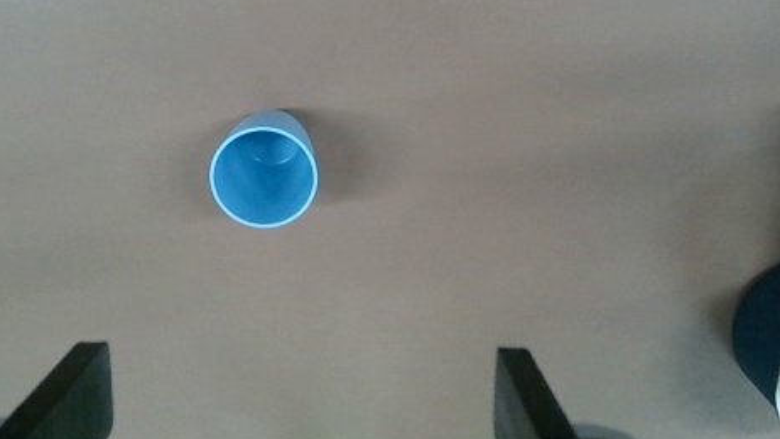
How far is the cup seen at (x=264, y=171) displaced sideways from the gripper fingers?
Left 6.2 cm
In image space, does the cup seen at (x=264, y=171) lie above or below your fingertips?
Above
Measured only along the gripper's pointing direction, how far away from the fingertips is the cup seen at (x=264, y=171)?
40.6 cm
